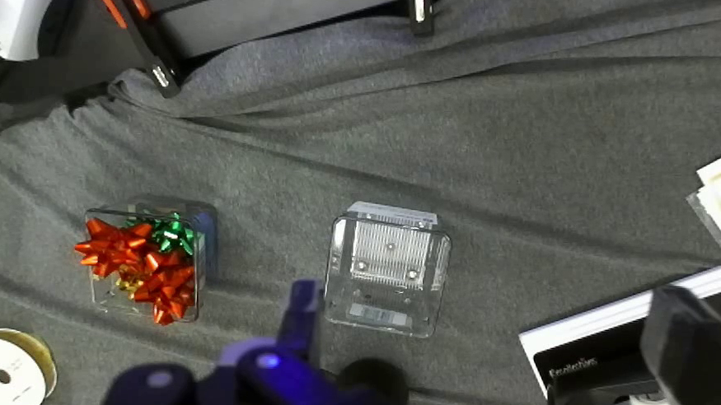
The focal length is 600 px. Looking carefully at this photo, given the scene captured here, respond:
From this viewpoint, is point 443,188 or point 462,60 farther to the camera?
point 443,188

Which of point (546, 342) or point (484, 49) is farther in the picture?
point (546, 342)

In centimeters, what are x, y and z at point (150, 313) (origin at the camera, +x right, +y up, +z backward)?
(-22.1, -11.7, -63.7)

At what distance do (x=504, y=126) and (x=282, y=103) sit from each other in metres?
0.198

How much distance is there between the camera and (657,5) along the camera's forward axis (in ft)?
1.579

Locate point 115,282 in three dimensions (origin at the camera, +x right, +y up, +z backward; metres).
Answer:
(-0.240, -0.079, -0.597)

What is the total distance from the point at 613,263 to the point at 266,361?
1.703ft

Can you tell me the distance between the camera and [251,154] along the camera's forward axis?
57.6cm

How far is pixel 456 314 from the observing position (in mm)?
600

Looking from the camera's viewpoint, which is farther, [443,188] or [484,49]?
[443,188]

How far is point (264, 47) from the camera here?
0.529m

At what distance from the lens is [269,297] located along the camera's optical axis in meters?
0.621

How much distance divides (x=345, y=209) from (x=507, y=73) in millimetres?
192

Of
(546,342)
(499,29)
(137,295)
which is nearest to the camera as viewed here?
(499,29)

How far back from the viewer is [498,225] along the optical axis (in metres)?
0.565

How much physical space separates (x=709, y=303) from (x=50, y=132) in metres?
0.651

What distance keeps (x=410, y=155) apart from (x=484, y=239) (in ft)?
0.354

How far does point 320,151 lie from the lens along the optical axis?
1.853ft

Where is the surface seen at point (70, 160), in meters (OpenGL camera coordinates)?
(-0.283, 0.040, -0.604)

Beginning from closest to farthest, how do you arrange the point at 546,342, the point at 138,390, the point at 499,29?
the point at 138,390 → the point at 499,29 → the point at 546,342

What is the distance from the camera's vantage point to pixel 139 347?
2.166 feet

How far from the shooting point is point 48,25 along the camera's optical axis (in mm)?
548

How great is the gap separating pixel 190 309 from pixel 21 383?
0.259 m
